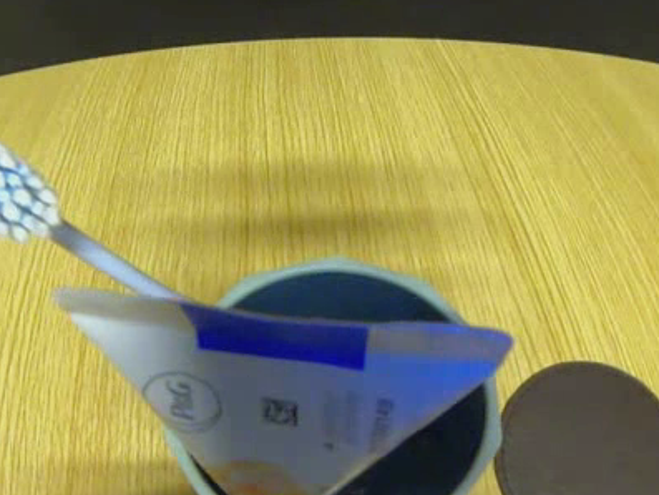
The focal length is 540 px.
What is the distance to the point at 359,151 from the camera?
339 mm

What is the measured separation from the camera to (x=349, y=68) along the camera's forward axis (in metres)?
0.396

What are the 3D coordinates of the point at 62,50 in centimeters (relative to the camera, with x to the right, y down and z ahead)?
(-22.8, -20.1, 39.3)

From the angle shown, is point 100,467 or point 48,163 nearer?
point 100,467

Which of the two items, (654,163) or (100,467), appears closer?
(100,467)

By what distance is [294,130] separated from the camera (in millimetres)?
352

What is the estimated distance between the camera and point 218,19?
15.43 inches

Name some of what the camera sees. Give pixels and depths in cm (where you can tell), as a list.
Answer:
- toothpaste (284,401)
- coaster (588,454): 21.0 cm
- toothbrush (27,210)

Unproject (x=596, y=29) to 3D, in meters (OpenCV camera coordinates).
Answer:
(0.245, -0.233, 0.406)

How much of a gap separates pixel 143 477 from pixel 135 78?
33.5 cm

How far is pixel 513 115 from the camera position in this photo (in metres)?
0.370

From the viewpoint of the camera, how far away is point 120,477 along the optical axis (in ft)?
0.673

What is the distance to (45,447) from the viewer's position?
0.210 meters

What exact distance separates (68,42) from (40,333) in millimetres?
298

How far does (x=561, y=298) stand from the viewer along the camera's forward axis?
27.0 cm

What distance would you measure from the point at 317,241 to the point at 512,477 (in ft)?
0.560

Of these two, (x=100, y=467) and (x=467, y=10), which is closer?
(x=100, y=467)

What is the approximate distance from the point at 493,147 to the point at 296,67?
0.550 feet
